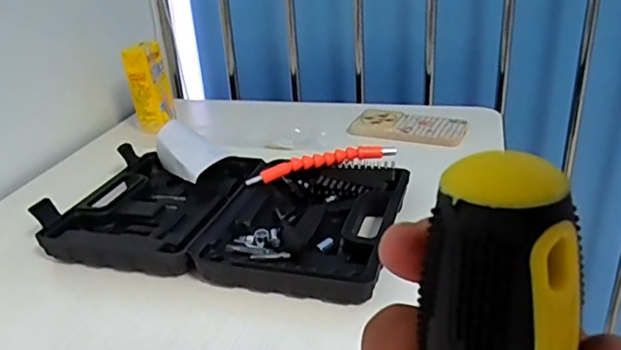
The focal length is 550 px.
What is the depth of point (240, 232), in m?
0.56
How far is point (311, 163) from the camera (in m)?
0.60
